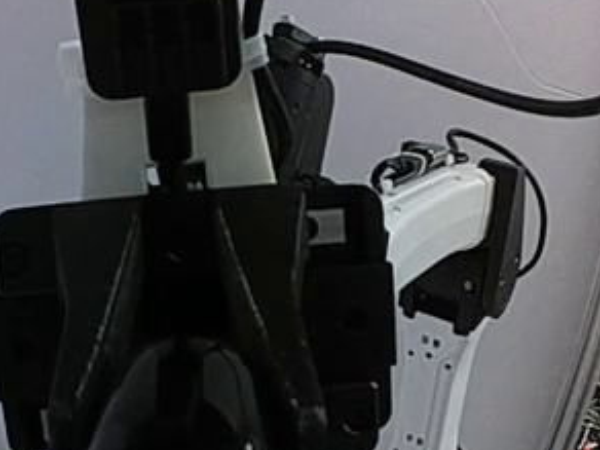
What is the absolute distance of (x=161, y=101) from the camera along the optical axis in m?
0.158

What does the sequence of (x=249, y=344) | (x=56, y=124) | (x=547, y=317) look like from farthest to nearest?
(x=547, y=317) → (x=56, y=124) → (x=249, y=344)

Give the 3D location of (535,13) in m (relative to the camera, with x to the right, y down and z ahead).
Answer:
(0.276, -0.246, 0.762)

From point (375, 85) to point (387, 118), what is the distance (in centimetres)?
3.9

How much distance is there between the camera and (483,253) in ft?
1.642

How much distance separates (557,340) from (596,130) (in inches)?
10.62

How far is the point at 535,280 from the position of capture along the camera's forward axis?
0.842 metres

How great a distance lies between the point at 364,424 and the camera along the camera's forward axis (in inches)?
6.66

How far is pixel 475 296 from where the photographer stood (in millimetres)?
512

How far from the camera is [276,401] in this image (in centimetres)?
9.6

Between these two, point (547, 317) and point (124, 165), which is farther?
point (547, 317)

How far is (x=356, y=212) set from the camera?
0.178 metres

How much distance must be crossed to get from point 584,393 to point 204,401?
2.950 feet

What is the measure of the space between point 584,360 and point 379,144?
1.298 feet

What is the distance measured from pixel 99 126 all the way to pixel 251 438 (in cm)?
10.4

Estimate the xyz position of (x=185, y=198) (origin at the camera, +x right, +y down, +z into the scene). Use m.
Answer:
(-0.025, -0.006, 0.155)

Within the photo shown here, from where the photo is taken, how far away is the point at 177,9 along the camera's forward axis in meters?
0.145

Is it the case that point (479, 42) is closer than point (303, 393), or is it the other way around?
point (303, 393)

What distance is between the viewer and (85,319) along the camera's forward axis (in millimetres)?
106

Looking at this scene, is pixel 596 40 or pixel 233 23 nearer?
pixel 233 23

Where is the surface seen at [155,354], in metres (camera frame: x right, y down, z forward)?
(-0.019, 0.017, 0.090)

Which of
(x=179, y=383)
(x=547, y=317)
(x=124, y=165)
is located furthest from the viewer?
(x=547, y=317)
